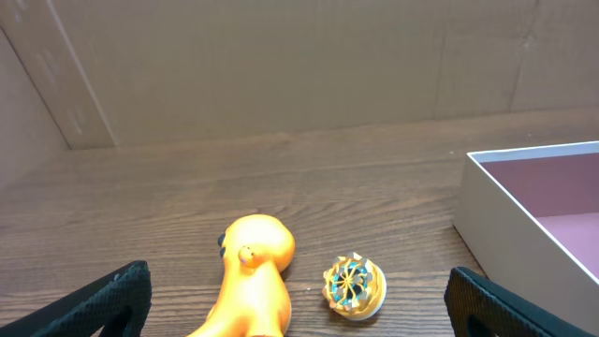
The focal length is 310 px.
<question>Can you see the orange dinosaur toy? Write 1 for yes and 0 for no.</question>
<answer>1</answer>
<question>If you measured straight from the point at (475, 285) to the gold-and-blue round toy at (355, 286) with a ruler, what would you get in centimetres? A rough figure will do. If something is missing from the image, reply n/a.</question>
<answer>18 centimeters</answer>
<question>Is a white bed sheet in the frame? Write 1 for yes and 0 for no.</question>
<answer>0</answer>
